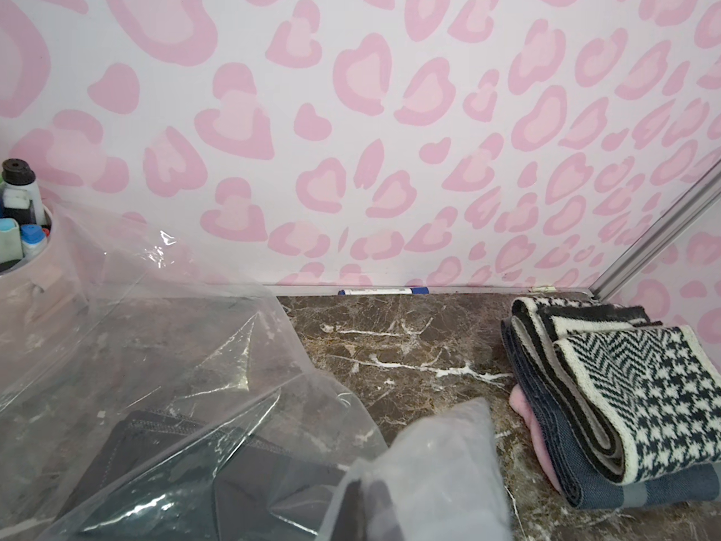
How far from the camera would you say the surface at [201, 221] is? Reply in plain English.
The distance from the camera to the surface at [201, 221] is 15.4 in.
Is the surface at [125, 155] nearer to the camera than the surface at [702, 281], or the other way round? Reply in plain English.
Of the surface at [125, 155] and the surface at [702, 281], the one nearer the lens is the surface at [125, 155].
Which is nearer to the camera, would you say: the surface at [468, 299] or the surface at [541, 26]? Reply in plain English.
Between the surface at [468, 299] and the surface at [541, 26], the one that comes first in depth is the surface at [541, 26].
So how far is the surface at [201, 221] from the surface at [125, 155]? Reply in plain English.
The surface at [201, 221] and the surface at [125, 155] are 3.4 in apart.
Looking at this photo, what's the depth of the surface at [267, 313]? Reply in plain English.
The surface at [267, 313] sits 16.7 in from the camera.
Give me the depth of the surface at [339, 501]. Reply in plain English.
From where the picture was taken, the surface at [339, 501] is about 3.3 in away.
